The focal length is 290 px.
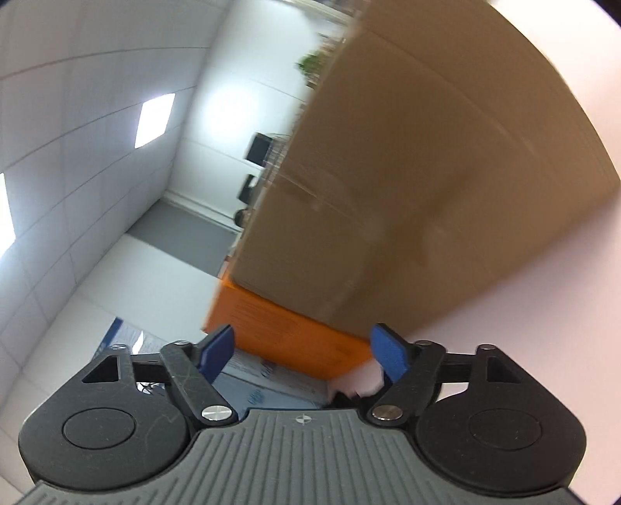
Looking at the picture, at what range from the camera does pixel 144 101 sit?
223.8 cm

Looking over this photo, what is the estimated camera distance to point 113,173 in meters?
2.369

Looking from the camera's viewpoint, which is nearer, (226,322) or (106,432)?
(106,432)

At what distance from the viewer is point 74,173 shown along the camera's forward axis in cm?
176.4

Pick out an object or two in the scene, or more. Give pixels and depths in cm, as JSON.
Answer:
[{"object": "orange box", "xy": [287, 334], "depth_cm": 46.8}, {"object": "brown cardboard box", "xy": [427, 187], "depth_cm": 21.5}]

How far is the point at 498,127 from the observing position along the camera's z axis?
0.526 feet

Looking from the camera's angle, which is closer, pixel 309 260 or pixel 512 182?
pixel 512 182

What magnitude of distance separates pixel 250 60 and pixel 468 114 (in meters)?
3.580

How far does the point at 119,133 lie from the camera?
83.67 inches

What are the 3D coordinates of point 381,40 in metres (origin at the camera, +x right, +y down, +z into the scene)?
(0.051, -0.138, 0.140)

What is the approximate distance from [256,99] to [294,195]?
347.6 cm

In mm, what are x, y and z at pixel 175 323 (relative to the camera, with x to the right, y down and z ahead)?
(-1328, 681, 2823)

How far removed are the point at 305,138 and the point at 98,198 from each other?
293.6 cm

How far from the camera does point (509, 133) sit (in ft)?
0.525

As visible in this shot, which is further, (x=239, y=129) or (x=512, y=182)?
(x=239, y=129)

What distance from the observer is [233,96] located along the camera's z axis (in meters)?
3.119

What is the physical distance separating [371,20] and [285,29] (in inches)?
138.00

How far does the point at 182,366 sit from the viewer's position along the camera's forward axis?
3.01 inches
